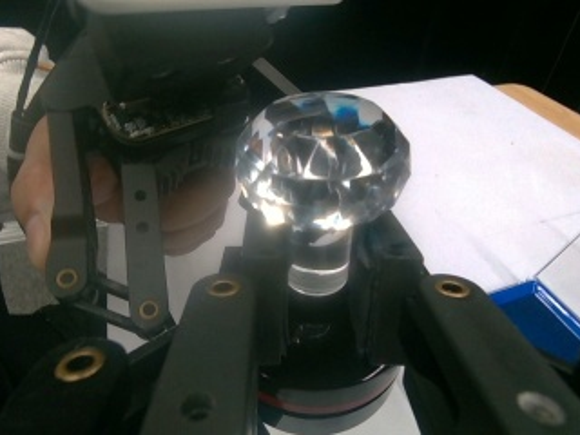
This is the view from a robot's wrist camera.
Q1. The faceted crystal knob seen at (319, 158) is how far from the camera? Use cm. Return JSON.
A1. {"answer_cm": 8.4}

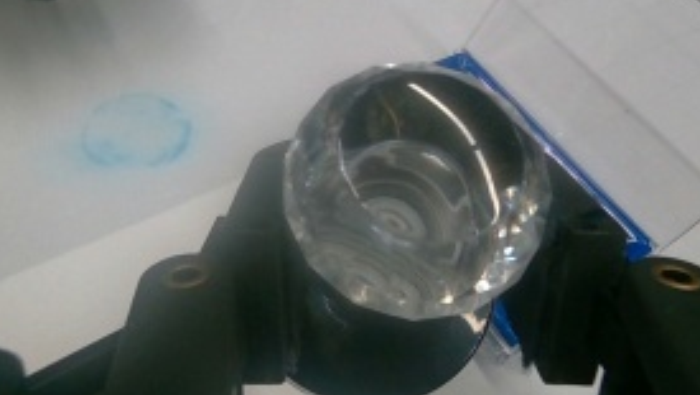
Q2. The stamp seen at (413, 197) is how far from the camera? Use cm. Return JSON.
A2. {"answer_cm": 9.1}

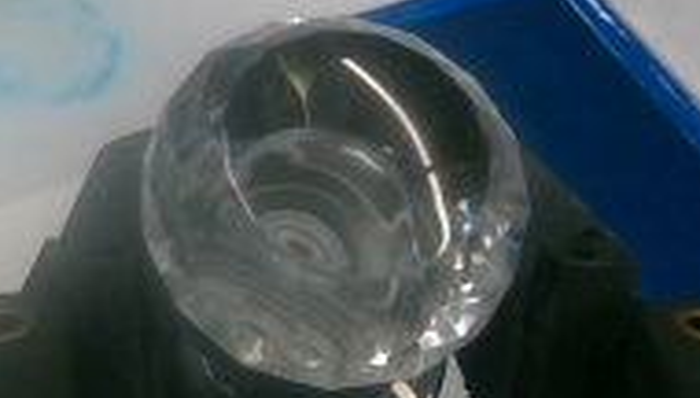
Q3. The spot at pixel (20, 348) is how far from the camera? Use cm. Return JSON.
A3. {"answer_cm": 6.8}

